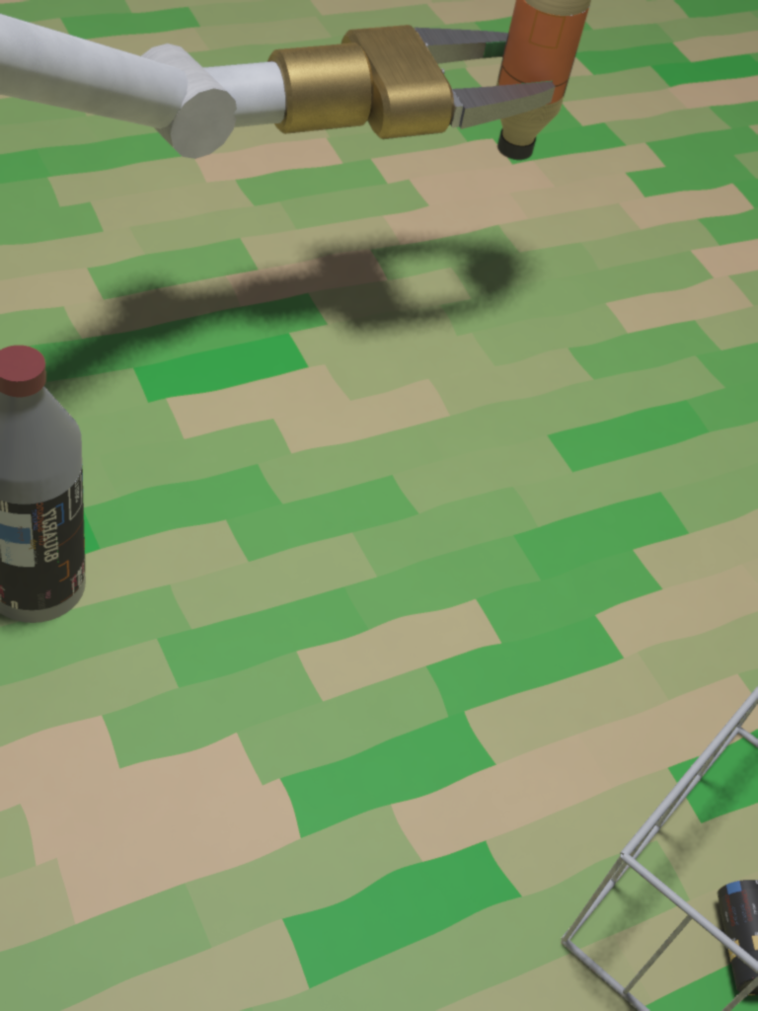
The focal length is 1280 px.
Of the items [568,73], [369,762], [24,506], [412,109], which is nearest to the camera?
[24,506]

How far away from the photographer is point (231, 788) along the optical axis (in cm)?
82.6

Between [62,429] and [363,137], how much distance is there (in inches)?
25.76

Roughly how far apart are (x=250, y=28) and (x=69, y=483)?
802 mm

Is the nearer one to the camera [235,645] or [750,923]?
[750,923]

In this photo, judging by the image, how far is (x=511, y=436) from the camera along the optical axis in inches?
42.11

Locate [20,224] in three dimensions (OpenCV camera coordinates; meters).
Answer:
(-0.320, -0.250, 1.143)

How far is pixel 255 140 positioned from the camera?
127.9 cm

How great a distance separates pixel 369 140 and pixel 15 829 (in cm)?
80.5

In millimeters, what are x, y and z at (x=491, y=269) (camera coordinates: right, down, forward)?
(106, -223, 1208)

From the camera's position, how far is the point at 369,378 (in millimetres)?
1088

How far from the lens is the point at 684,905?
0.684 meters

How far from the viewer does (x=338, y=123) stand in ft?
3.072

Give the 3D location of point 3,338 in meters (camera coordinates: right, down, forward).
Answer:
(-0.308, -0.137, 1.051)

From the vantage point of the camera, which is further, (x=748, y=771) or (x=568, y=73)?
(x=568, y=73)

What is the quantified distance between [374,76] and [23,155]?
1.430 ft

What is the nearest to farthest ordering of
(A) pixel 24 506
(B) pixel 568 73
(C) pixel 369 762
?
1. (A) pixel 24 506
2. (C) pixel 369 762
3. (B) pixel 568 73

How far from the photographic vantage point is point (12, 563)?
2.725 ft

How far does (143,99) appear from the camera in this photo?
32.60 inches

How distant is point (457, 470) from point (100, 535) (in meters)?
0.289

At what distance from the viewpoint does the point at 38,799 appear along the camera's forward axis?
0.801 metres

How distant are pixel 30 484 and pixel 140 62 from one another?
284mm

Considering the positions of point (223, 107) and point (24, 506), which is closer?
point (24, 506)
